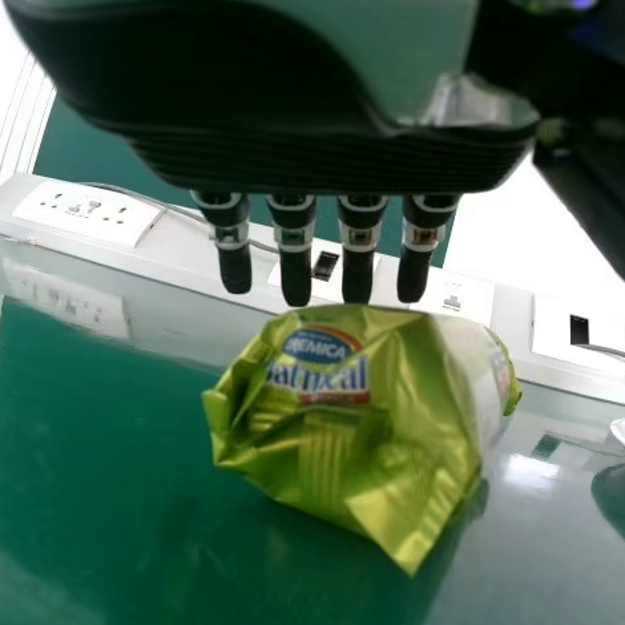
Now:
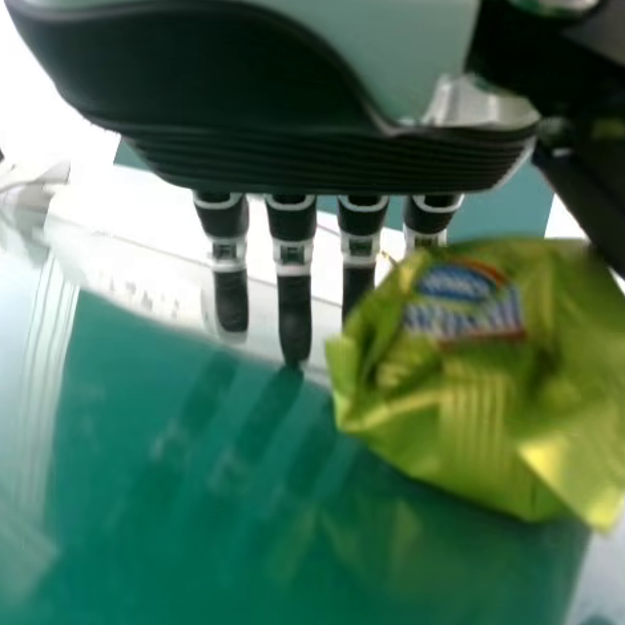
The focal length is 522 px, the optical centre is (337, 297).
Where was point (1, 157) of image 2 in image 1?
out of view
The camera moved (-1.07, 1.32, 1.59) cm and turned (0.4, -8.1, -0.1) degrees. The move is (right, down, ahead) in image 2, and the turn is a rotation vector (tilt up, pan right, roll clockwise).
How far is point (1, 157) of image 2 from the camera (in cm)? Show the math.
In image 1: out of view, so can't triangulate
Depth ≈ 50.9 cm
